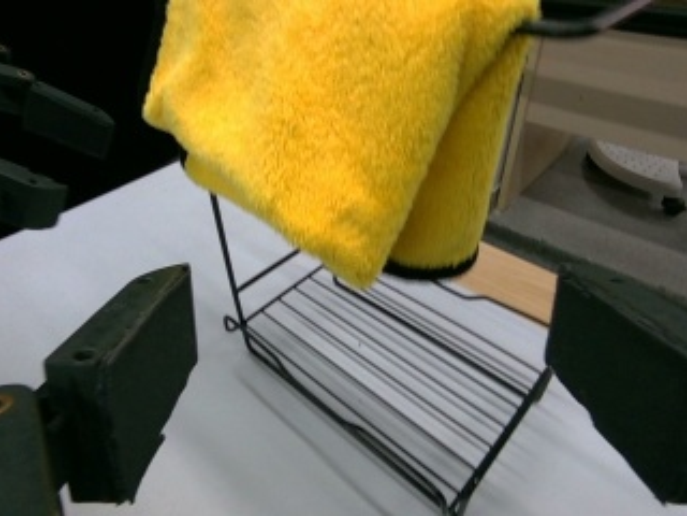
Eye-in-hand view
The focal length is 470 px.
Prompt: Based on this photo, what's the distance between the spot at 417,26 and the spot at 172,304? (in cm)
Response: 9.3cm.

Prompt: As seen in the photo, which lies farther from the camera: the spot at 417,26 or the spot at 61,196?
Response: The spot at 61,196.

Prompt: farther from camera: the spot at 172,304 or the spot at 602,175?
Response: The spot at 602,175.

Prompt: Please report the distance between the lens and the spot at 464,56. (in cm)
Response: 12.6cm.

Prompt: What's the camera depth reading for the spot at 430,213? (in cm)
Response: 15.5cm.

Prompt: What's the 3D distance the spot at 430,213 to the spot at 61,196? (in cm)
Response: 14.9cm.

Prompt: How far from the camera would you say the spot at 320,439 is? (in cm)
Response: 32.0cm.

